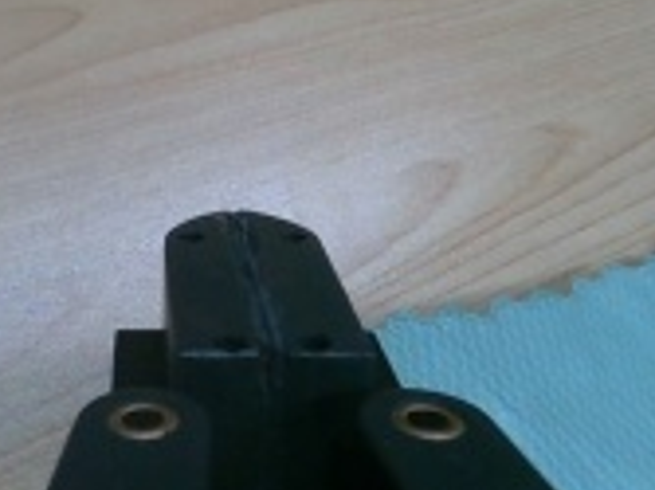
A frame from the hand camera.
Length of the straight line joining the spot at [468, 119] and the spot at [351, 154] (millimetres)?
I'd say 35 mm.

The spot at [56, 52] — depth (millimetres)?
Close to 176 mm.

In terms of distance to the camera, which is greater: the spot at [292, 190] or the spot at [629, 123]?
The spot at [629, 123] is further away.

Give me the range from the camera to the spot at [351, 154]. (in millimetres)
I'd estimate 195 mm.

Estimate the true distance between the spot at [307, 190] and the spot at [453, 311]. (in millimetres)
Roughly 39 mm.

